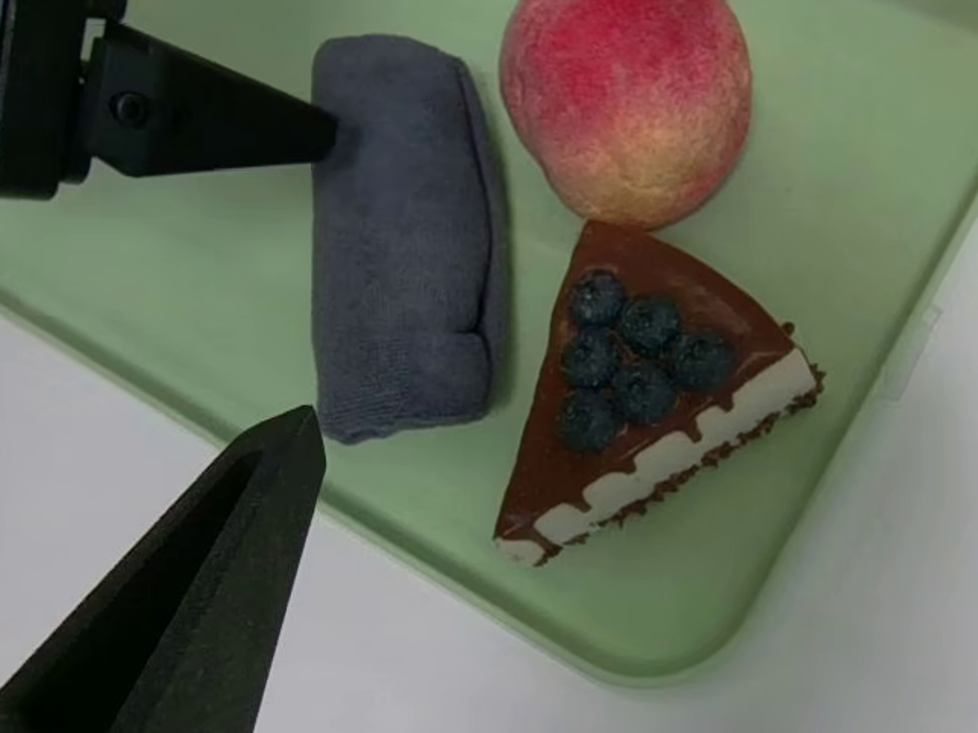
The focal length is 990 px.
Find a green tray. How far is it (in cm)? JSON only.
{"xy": [909, 20], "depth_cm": 30.6}
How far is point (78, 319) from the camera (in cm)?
35.1
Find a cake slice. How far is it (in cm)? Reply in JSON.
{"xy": [680, 372], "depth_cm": 24.5}
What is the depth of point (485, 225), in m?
0.294
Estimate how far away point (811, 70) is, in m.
0.309
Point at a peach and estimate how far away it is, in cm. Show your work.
Location: (625, 53)
Edges: (529, 150), (733, 13)
Size in pixels = √((733 − 529)² + (150 − 13)²) = 246 px
True size ≈ 6.6 cm
Distance = focal length × true size / size in pixels = 990 × 6.6 / 246 = 26.6 cm
